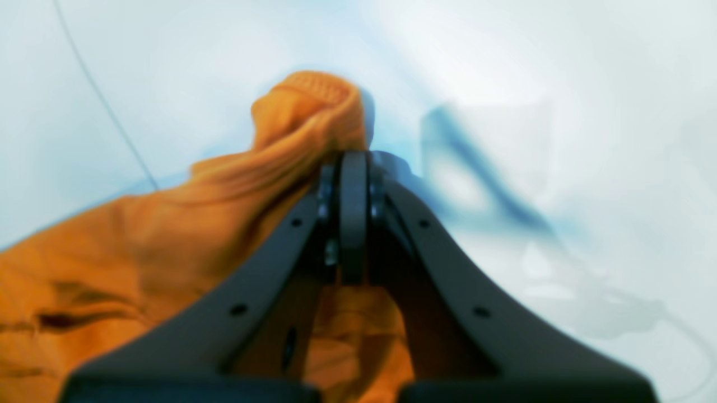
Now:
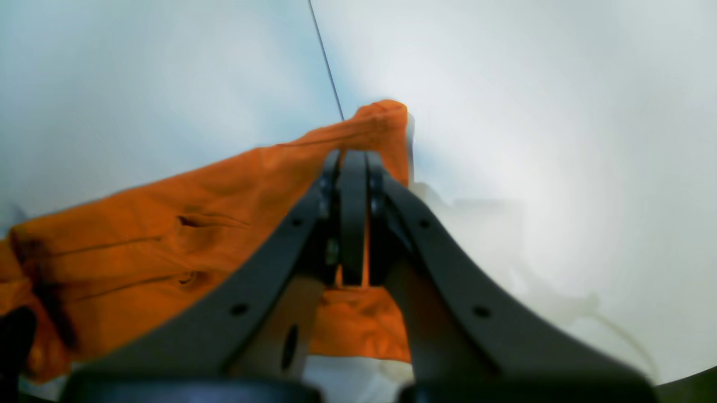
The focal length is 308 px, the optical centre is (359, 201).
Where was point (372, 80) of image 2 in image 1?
[159, 87]
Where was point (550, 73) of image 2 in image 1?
[446, 58]
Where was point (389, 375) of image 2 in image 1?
out of view
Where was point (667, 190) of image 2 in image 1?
[642, 242]
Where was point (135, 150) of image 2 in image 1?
out of view
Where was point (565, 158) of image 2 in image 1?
[482, 200]
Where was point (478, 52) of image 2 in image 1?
[317, 26]
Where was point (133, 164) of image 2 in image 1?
out of view
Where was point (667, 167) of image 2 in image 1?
[644, 208]
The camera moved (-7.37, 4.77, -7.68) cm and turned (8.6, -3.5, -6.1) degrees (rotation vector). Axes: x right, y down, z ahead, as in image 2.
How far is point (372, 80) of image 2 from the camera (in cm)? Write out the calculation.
Same point in image 1: (159, 87)
Lens distortion: small
With the camera's turn undone = (159, 87) rotated by (-8.6, 3.5, 6.1) degrees = (203, 122)
Disparity in x = 203 - 372 = -169 px
Pixels from centre = 203 - 359 = -156 px
Depth = (focal length * move right - pixels from centre * move ahead) / disparity = (308 * (-7.37) - (-156) * (-7.68)) / (-169) = (-2269.96 - 1198.08) / (-169) = -3468.04 / (-169) = 20.5 cm
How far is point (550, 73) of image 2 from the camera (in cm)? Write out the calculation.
Same point in image 1: (446, 58)
Lens distortion: small
With the camera's turn undone = (446, 58) rotated by (-8.6, 3.5, 6.1) degrees = (473, 119)
Disparity in x = 473 - 550 = -77 px
Pixels from centre = 473 - 359 = 114 px
Depth = (focal length * move right - pixels from centre * move ahead) / disparity = (308 * (-7.37) - 114 * (-7.68)) / (-77) = (-2269.96 - (-875.52)) / (-77) = -1394.44 / (-77) = 18.1 cm
